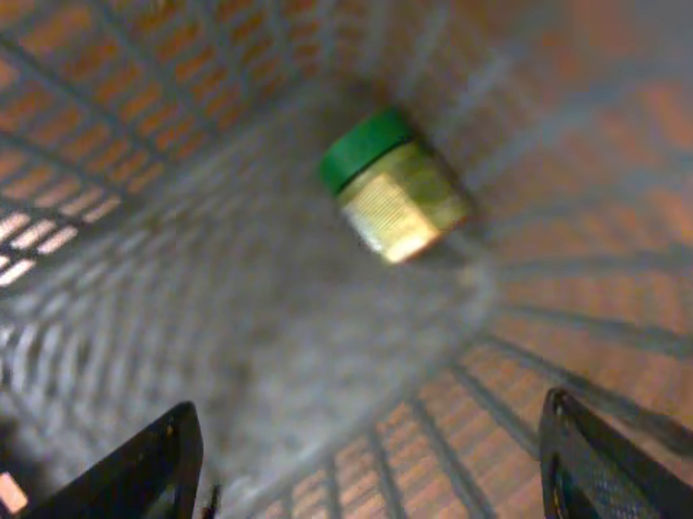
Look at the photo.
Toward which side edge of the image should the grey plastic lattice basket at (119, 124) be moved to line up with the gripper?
right
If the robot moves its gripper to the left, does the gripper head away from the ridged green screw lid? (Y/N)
Y
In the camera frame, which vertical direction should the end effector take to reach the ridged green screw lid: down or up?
up
